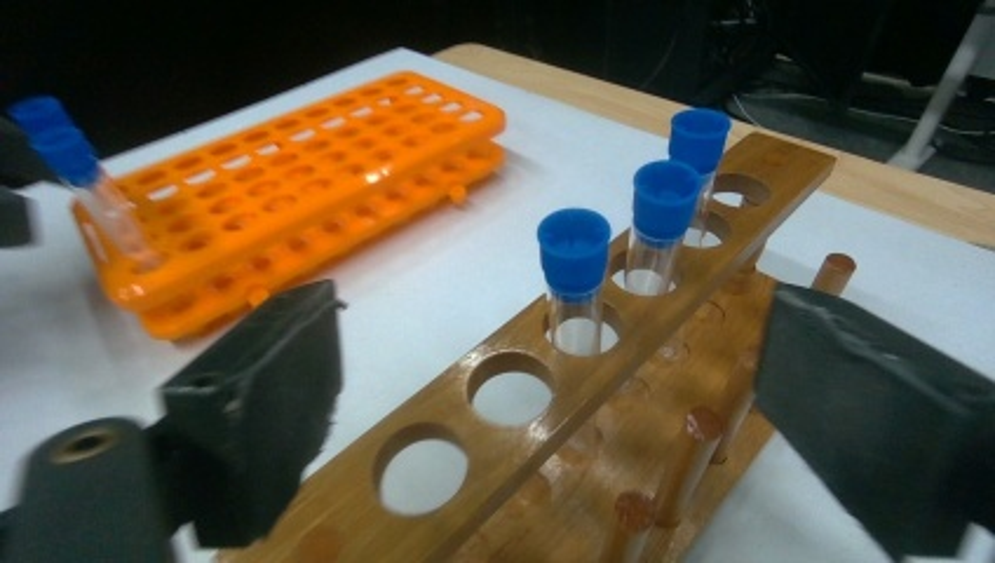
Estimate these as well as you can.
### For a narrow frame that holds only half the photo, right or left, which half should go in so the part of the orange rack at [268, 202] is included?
left

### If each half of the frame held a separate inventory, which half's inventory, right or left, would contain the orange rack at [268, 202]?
left

